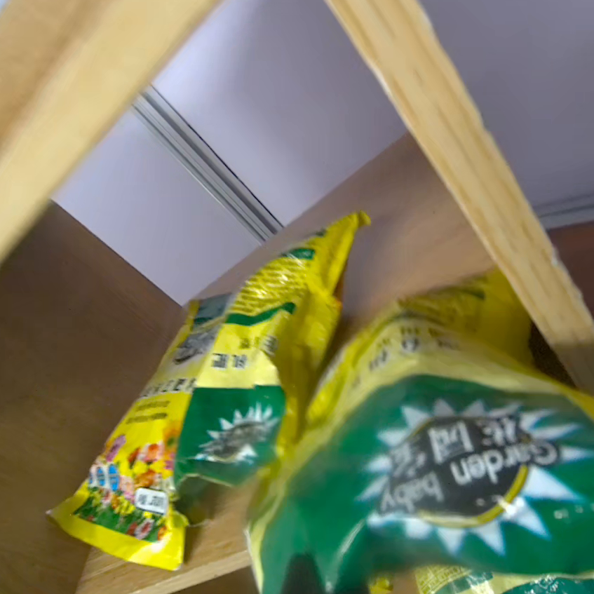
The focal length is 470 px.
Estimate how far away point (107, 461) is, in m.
0.27
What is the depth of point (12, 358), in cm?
30.7
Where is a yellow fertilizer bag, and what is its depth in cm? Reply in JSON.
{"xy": [208, 423], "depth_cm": 19.0}
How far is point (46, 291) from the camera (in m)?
0.35
